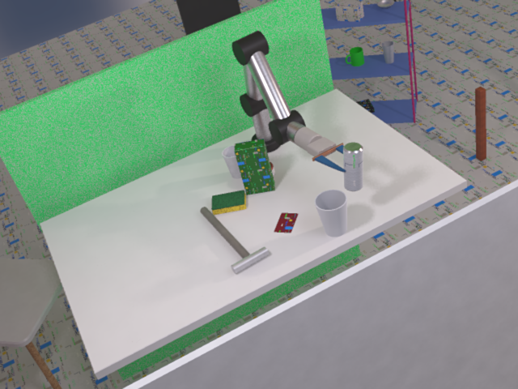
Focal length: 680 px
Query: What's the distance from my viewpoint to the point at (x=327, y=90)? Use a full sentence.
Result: Along the camera's viewing axis, the point at (x=327, y=90) is 259 cm out.
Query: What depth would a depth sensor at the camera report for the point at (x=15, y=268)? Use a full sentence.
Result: In this image, the depth of the point at (x=15, y=268) is roughly 286 cm.
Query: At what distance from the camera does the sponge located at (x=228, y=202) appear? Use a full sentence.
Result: The camera's distance to the sponge located at (x=228, y=202) comes out to 211 cm.
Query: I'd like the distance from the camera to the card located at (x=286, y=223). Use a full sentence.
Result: The card located at (x=286, y=223) appears at a camera distance of 201 cm.
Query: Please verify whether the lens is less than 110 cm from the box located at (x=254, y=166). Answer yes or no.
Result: No
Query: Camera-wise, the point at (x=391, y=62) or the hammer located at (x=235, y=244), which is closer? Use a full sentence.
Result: Of the two, the point at (x=391, y=62) and the hammer located at (x=235, y=244), the one nearest the camera is the hammer located at (x=235, y=244).
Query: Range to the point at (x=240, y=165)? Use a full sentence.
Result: From where the picture was taken, the point at (x=240, y=165) is about 209 cm away.
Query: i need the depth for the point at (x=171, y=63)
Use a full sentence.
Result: The point at (x=171, y=63) is at a depth of 225 cm.
